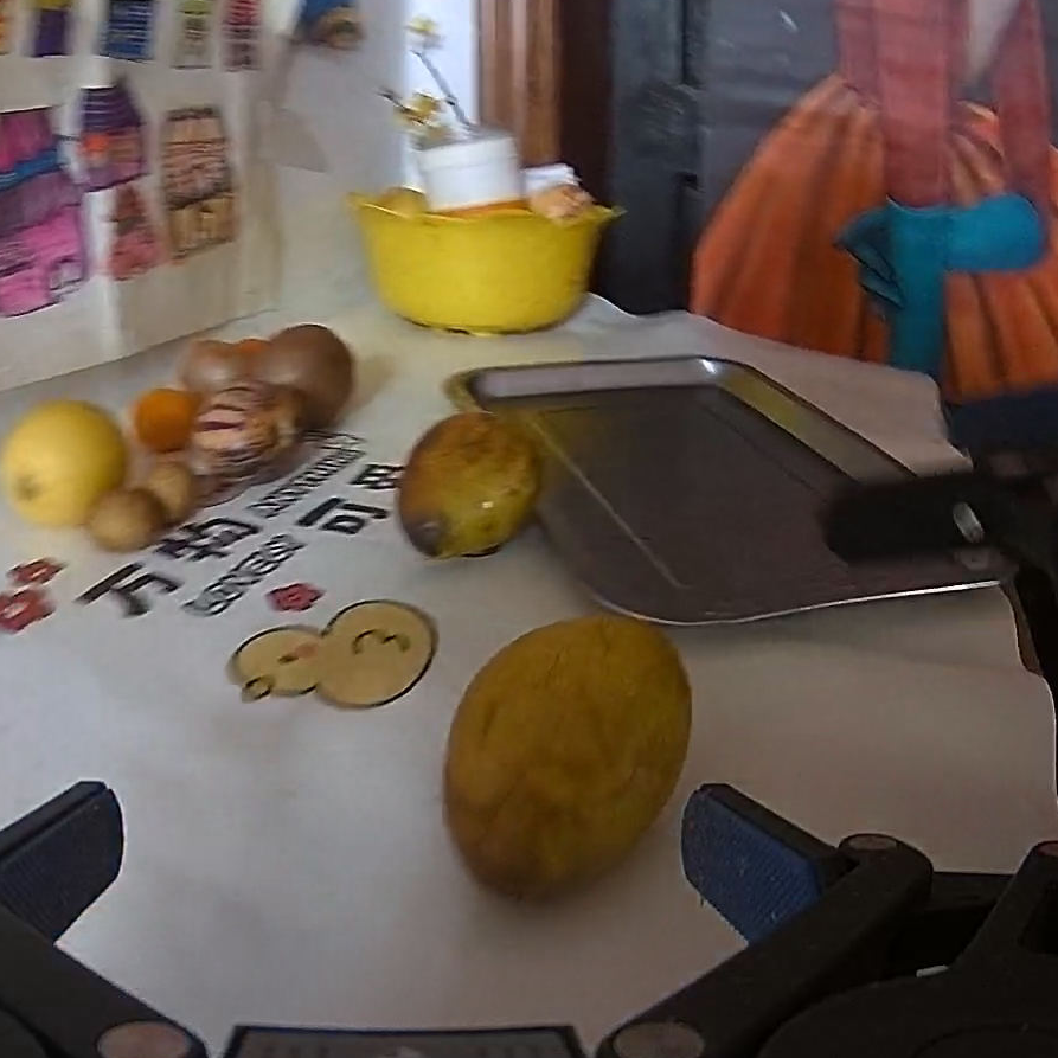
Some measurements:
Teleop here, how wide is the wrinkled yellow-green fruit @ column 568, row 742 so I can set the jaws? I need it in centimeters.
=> 5.2 centimeters
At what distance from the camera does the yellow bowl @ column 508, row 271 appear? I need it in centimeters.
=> 61.4 centimeters
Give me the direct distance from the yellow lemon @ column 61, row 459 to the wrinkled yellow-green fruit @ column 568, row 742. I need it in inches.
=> 10.0 inches
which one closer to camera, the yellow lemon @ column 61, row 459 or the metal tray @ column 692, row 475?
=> the yellow lemon
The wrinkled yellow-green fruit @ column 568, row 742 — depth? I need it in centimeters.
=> 17.6 centimeters
